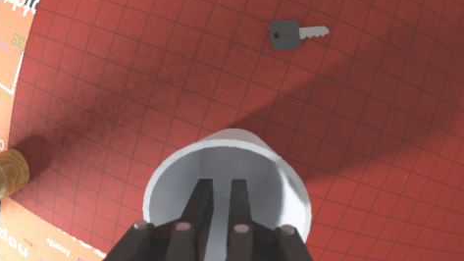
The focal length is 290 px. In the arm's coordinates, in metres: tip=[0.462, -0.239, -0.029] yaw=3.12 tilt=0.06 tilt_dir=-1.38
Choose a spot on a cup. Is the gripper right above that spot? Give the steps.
Cup: pixel (223, 168)
Spot straight below the gripper: (230, 155)
Gap right in the image ≈ -0.006 m
Gap up in the image ≈ -0.010 m
Image right, in the arm's axes = (cos(yaw), sin(yaw)) = (cos(3.12), sin(3.12)) = (-1.000, 0.022)
Image up, in the arm's axes = (-sin(yaw), cos(yaw)) = (-0.022, -1.000)
Move = gap right × image right + gap up × image up = -0.006 × (-1.000, 0.022) + (-0.010) × (-0.022, -1.000) = (0.006, 0.010) m
Target = tip + move = (0.462, -0.239) + (0.006, 0.010) = (0.468, -0.229) m
Distance to move = √(0.006² + 0.010²) = 0.012 m
Lined up (within 0.02 m)? 0.012 < 0.02, so yes
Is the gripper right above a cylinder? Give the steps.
Cylinder: pixel (4, 173)
Spot straight below the gripper: (230, 155)
Gap right in the image ≈ -0.191 m
Gap up in the image ≈ -0.019 m
Image right, in the arm's axes = (cos(yaw), sin(yaw)) = (cos(3.12), sin(3.12)) = (-1.000, 0.022)
Image up, in the arm's axes = (-sin(yaw), cos(yaw)) = (-0.022, -1.000)
Move = gap right × image right + gap up × image up = -0.191 × (-1.000, 0.022) + (-0.019) × (-0.022, -1.000) = (0.191, 0.015) m
Target = tip + move = (0.462, -0.239) + (0.191, 0.015) = (0.653, -0.224) m
Distance to move = √(0.191² + 0.015²) = 0.192 m
Lined up (within 0.02 m)? 0.192 ≥ 0.02, so no
